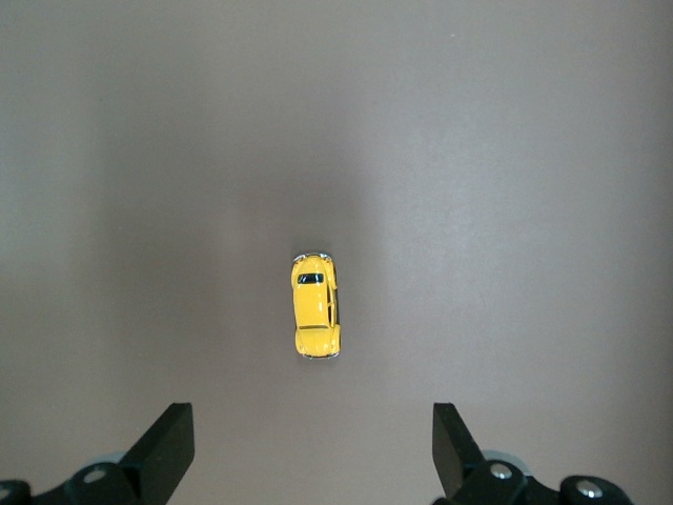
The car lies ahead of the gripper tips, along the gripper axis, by 10 inches.
